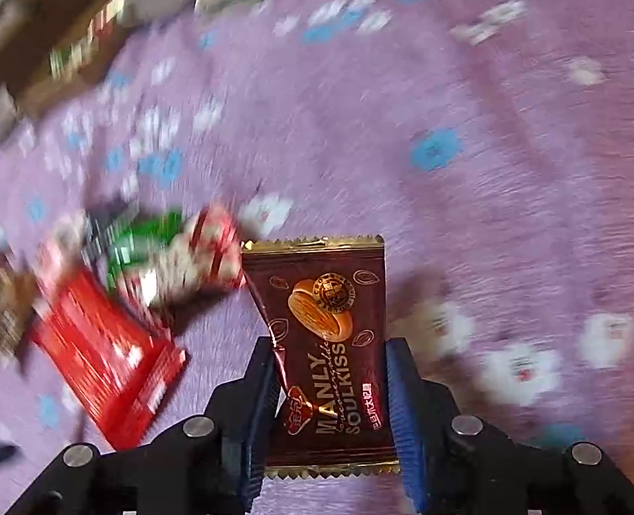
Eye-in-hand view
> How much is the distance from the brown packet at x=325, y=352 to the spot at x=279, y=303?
0.7 in.
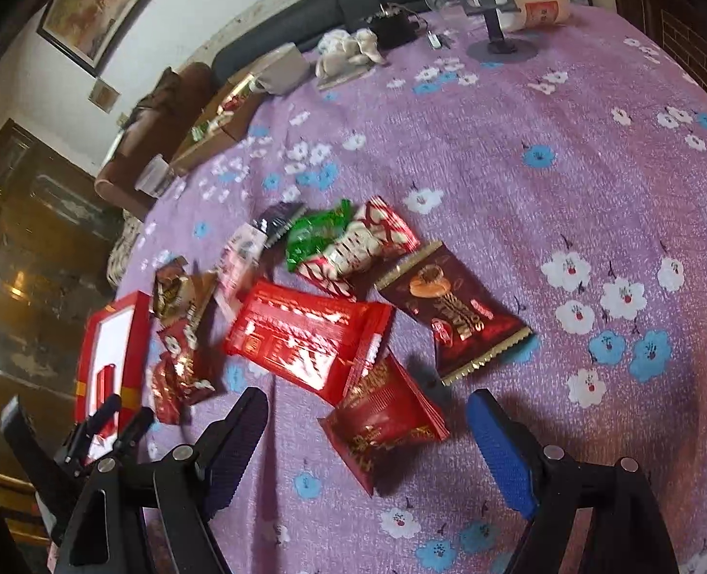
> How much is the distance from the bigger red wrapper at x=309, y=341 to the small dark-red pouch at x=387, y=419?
2.8 in.
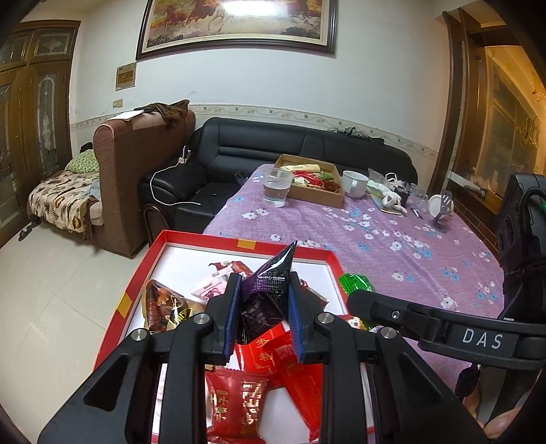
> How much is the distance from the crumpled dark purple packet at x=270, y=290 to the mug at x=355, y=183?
21.1 in.
